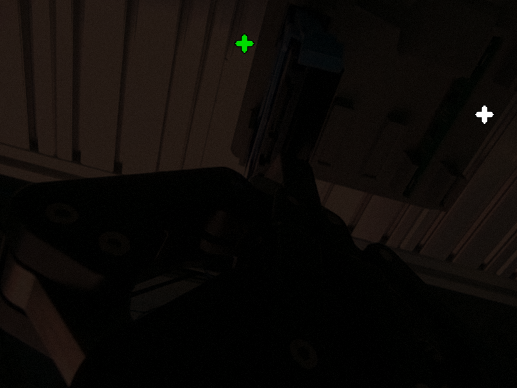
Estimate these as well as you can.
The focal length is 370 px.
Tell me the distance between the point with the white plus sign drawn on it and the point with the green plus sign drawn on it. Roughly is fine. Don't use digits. Twenty centimetres.
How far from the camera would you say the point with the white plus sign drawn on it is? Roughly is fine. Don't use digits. Thirty centimetres.
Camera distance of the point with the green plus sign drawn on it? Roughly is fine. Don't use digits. Twenty-nine centimetres.
